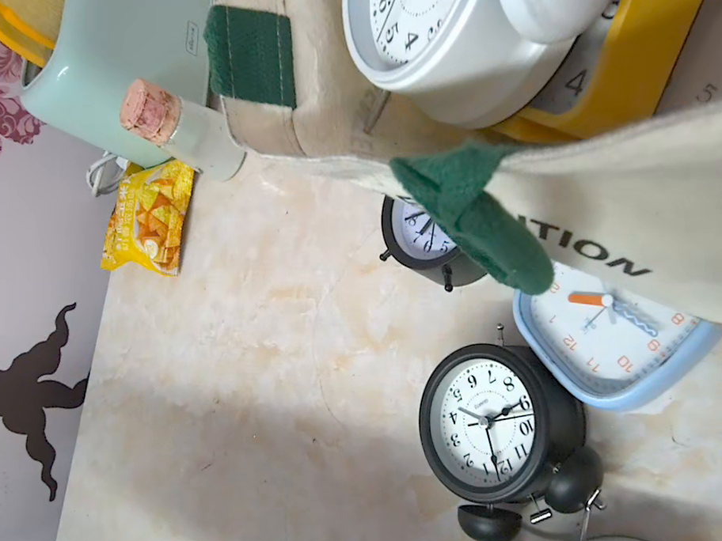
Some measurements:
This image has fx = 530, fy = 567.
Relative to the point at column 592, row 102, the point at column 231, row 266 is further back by 0.35 m.
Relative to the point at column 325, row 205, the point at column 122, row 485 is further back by 0.12 m.
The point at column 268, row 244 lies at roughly 0.53 m from the camera.
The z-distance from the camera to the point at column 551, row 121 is 0.23 m.
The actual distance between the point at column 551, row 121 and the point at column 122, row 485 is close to 0.60 m.
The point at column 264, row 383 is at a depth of 0.49 m.
